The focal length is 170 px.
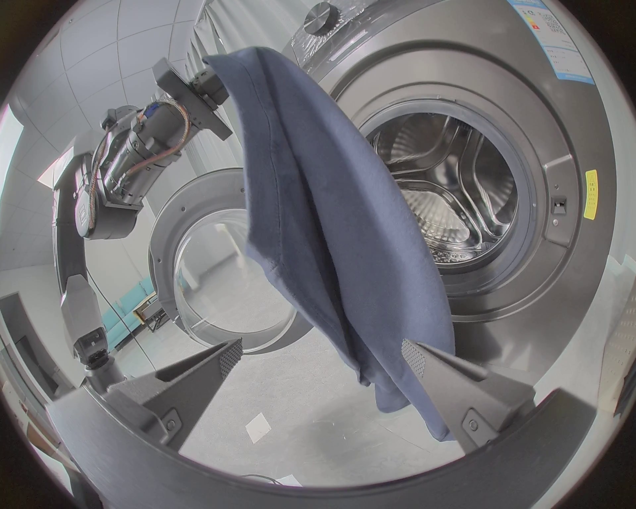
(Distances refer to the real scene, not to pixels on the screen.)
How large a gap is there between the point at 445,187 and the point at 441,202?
4.7 centimetres

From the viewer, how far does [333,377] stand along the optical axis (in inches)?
20.37

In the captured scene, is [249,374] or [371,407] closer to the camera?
[371,407]

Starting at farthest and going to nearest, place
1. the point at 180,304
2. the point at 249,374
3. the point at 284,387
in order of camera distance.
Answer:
the point at 249,374
the point at 284,387
the point at 180,304

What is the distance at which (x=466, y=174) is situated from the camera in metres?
0.339

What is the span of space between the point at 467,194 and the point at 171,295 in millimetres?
784

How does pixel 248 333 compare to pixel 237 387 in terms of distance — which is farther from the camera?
pixel 237 387

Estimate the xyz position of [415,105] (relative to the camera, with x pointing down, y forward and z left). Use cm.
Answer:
(-17.8, 15.0, -11.7)

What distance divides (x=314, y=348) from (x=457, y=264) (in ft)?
2.004

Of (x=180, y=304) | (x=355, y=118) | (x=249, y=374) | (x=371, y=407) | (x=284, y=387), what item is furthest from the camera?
(x=249, y=374)

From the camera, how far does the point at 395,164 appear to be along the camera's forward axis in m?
0.478

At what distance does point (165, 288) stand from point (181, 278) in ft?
0.189

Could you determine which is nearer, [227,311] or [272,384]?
[227,311]

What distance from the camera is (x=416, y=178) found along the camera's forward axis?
0.454 meters

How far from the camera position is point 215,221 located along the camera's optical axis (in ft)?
1.009

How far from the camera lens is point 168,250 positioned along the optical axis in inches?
11.53

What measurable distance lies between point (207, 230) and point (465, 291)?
0.486 metres

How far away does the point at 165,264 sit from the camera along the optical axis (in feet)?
0.974

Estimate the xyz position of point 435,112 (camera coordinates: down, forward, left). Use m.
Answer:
(-0.163, 0.139, -0.135)

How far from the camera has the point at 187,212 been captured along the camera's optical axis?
0.287m

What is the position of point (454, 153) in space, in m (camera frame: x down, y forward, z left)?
(-0.257, 0.331, -0.351)

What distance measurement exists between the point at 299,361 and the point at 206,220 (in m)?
0.623

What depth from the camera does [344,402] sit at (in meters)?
0.422
